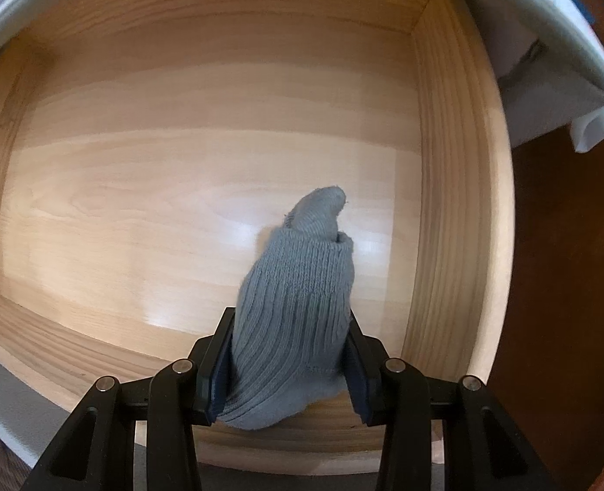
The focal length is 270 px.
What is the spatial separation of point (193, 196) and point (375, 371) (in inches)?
5.96

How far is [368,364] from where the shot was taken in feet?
0.257

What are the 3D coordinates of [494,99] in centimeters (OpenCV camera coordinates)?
(9.0, -6.6, 8.5)

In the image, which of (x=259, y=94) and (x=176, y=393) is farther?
(x=259, y=94)

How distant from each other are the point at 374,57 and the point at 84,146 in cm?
25.8

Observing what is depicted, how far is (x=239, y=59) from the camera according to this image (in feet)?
0.557

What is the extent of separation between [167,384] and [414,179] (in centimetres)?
18.4

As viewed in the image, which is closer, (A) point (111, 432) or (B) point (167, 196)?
(A) point (111, 432)

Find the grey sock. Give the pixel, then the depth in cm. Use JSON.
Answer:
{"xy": [297, 299], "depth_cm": 9.1}

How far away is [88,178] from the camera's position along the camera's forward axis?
16.1cm

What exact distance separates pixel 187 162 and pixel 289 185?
0.240 feet

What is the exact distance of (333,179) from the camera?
0.561ft

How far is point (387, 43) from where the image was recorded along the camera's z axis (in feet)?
0.577

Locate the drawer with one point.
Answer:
(454, 195)

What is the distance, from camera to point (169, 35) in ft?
0.544

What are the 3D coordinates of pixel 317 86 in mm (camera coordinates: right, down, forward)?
(13, -118, 172)

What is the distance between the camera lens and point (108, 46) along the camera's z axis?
0.161m

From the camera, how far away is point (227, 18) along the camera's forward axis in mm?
169

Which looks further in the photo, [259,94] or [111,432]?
[259,94]
